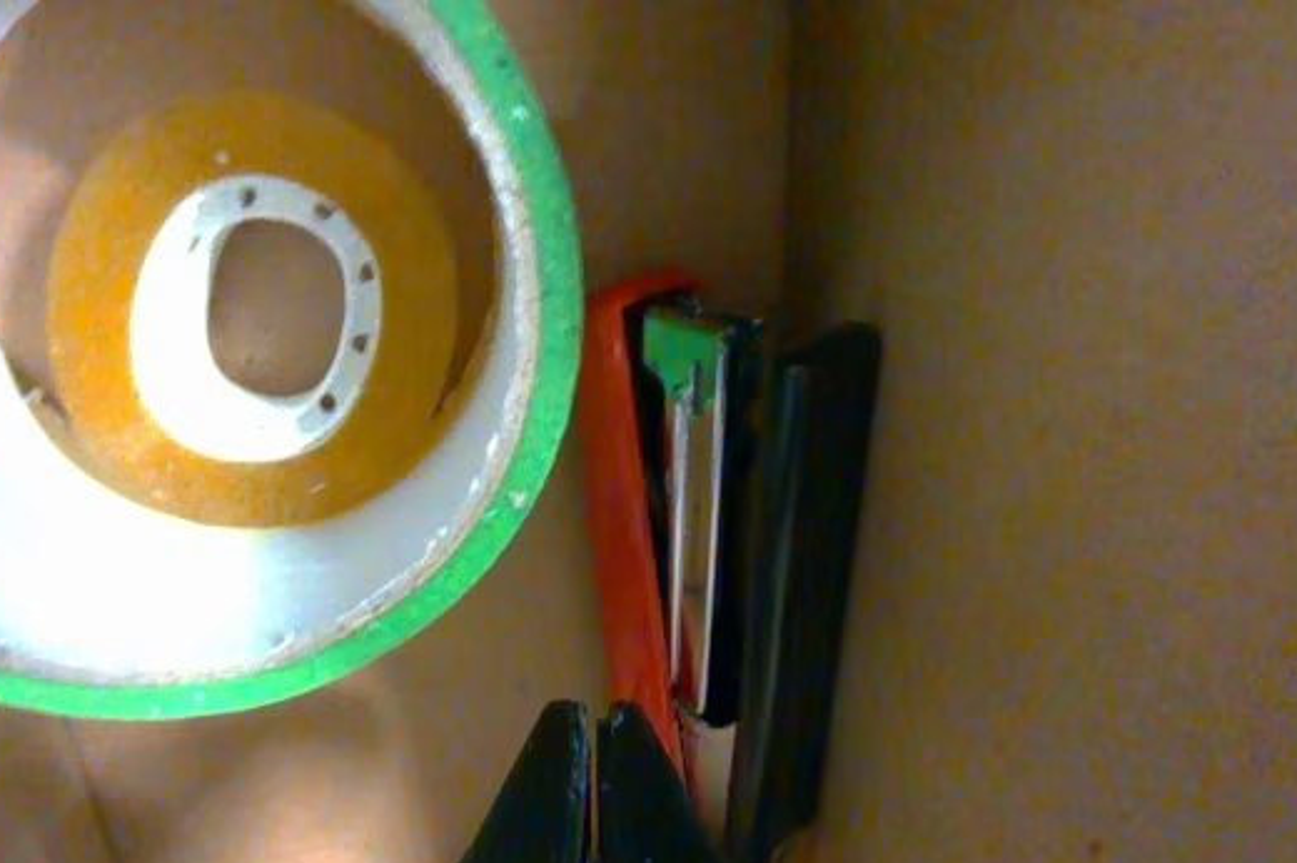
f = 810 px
[INFO] width of the yellow tape roll: 0.056 meters
